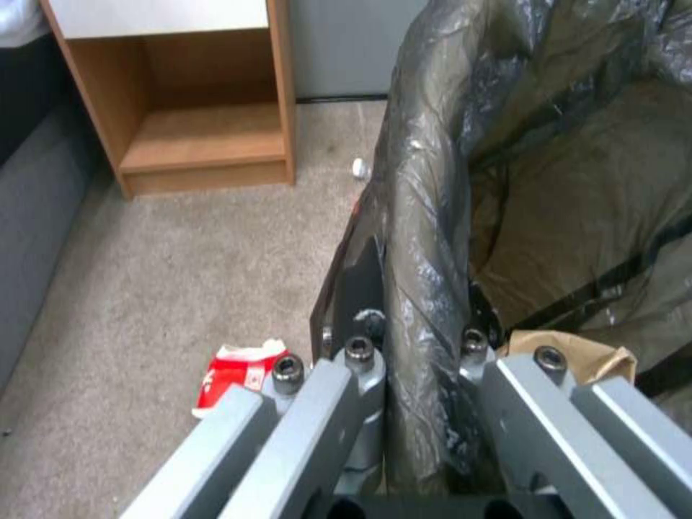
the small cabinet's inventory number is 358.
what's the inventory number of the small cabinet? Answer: it's 358.
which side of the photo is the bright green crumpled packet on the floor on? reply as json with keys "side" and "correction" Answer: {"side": "left", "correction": "the crumpled packet on the floor is red and white, not bright green"}
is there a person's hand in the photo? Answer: no, there's no hand in view.
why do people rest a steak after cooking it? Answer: resting helps the meat hold on to its juices when you cut it.
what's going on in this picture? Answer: a gripper is positioned over the edge of a bin lined with a dark plastic bag, with some litter on the carpet and a small cabinet nearby.
Check whether the distance from the camera to the spot at pixel (130, 280) is below 30 centimetres. Reply YES or NO. Answer: NO.
